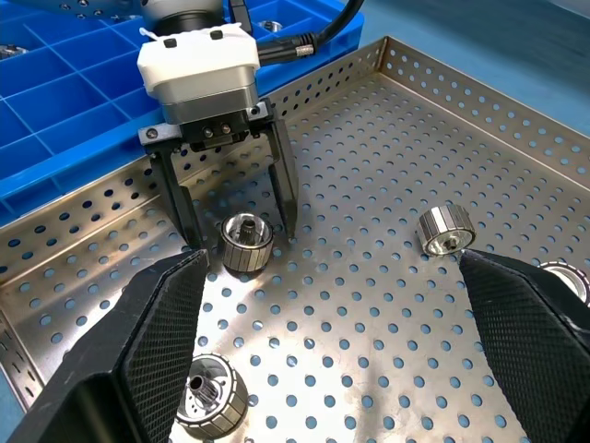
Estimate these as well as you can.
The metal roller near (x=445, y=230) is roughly 3 cm across.
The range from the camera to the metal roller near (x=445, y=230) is 23 cm.
